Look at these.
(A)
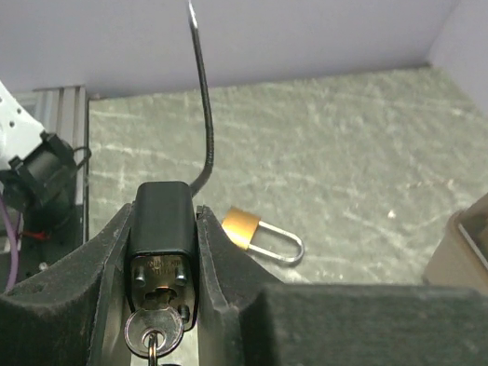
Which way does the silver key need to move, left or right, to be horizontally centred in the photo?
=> right
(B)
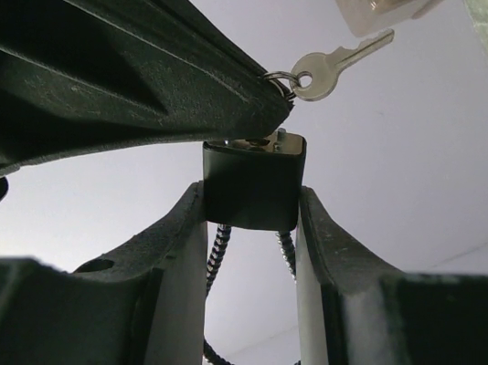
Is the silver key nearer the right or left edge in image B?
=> right
